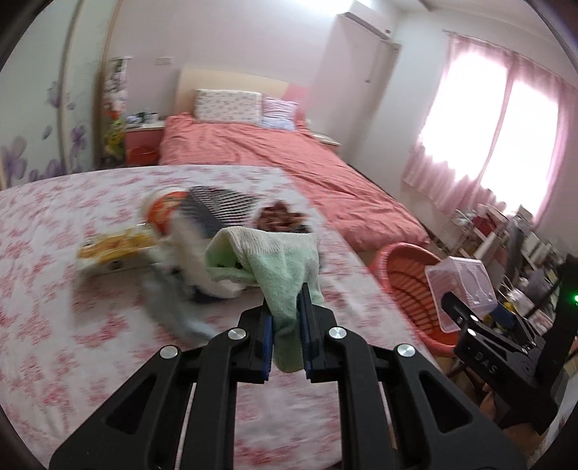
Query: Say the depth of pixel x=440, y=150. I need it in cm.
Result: 204.4 centimetres
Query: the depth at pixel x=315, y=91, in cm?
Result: 240.3 centimetres
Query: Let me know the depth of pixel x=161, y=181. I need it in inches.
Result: 15.5 inches
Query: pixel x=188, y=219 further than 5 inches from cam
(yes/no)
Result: yes
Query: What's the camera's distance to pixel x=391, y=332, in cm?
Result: 25.4 centimetres
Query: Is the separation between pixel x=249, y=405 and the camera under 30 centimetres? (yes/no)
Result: yes
